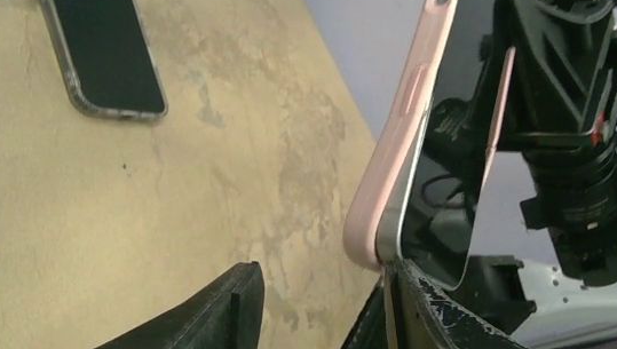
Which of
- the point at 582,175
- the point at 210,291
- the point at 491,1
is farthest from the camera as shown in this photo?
the point at 582,175

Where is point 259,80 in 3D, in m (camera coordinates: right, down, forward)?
(-0.051, -0.100, 0.535)

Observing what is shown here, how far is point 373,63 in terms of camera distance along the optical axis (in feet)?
2.475

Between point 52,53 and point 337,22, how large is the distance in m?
0.500

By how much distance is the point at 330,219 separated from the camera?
54.4 centimetres

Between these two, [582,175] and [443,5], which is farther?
[582,175]

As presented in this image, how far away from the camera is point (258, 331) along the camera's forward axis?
142 millimetres

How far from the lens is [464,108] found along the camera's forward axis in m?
0.178

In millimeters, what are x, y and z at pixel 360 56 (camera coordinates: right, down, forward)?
(81, -181, 758)

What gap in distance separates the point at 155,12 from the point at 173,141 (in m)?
0.126

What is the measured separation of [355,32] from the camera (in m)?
0.751

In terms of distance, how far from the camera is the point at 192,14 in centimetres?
47.9

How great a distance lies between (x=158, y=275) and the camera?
1.067ft

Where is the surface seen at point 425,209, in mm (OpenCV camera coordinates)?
(38, 11, 156)

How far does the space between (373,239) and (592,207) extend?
241 millimetres

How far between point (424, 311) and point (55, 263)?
0.238m

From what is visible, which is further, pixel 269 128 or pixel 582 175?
pixel 269 128

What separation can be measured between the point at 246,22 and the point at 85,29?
245 mm

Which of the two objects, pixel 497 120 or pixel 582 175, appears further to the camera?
pixel 582 175

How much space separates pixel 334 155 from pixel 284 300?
24.7 cm

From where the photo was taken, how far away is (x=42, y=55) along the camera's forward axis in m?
0.321

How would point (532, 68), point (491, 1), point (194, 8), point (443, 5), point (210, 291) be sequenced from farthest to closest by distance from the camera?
point (194, 8) → point (532, 68) → point (491, 1) → point (443, 5) → point (210, 291)

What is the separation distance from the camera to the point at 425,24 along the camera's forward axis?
156 mm
